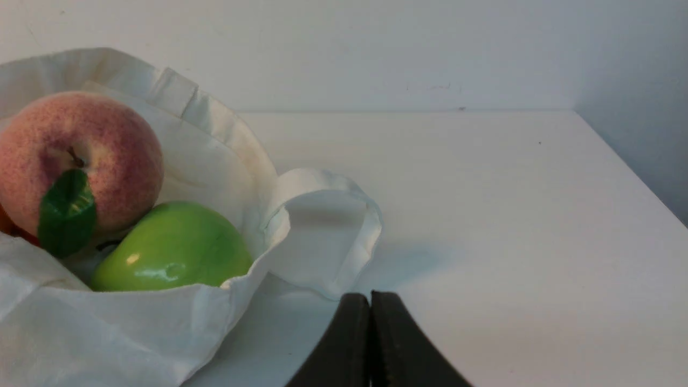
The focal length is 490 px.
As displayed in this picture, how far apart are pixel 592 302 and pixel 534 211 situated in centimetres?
10.7

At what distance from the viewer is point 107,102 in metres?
0.26

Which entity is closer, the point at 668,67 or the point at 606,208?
the point at 606,208

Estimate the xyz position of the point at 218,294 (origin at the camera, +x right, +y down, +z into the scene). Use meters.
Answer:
(-0.055, 0.045, 0.217)

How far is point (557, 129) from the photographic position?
0.55 meters

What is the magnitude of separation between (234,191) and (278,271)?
0.215 ft

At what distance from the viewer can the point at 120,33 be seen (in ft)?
1.76

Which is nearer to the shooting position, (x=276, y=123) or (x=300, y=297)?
(x=300, y=297)

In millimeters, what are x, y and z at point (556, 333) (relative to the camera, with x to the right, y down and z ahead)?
(133, 88, 304)

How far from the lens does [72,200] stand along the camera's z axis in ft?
0.76

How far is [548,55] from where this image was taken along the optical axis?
1.868 feet

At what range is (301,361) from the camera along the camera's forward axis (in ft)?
0.95

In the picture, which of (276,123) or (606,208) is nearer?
(606,208)

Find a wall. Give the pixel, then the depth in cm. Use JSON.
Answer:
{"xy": [635, 81], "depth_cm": 58.9}

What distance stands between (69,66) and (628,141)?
0.64 meters

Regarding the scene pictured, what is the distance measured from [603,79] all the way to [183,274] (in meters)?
0.55

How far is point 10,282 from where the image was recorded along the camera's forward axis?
186 mm

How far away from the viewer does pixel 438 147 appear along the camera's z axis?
510 mm
